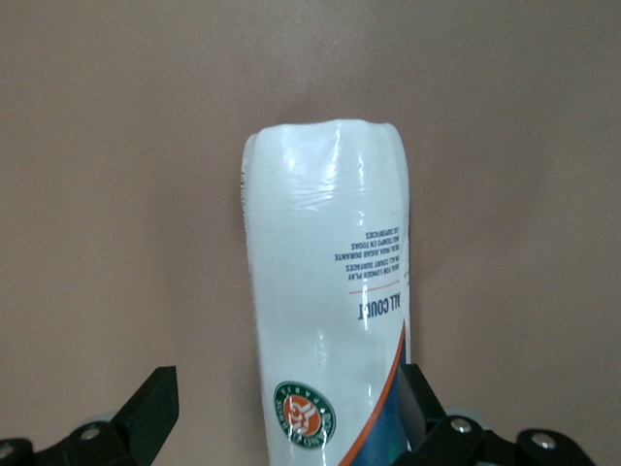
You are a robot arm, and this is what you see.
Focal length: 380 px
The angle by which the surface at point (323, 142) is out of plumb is 73°.
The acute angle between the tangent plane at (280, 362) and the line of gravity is 65°.
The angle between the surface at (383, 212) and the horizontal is 40°.
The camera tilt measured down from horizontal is 77°.
